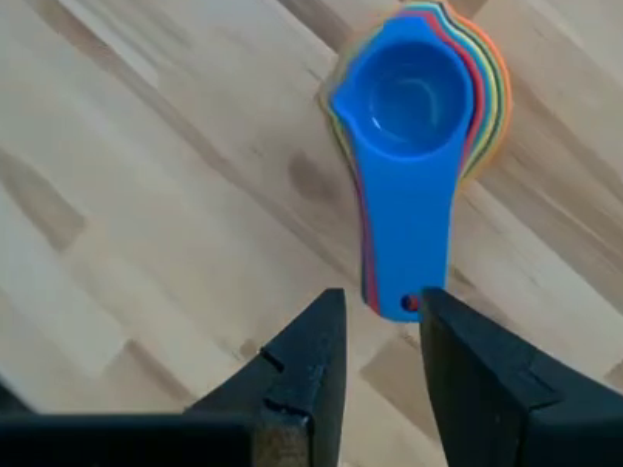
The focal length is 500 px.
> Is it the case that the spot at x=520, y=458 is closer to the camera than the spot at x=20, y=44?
yes
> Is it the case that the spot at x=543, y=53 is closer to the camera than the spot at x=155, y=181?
yes
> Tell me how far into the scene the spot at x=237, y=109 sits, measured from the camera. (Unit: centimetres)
30.1 centimetres
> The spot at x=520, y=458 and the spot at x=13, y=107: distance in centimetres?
36.5 centimetres
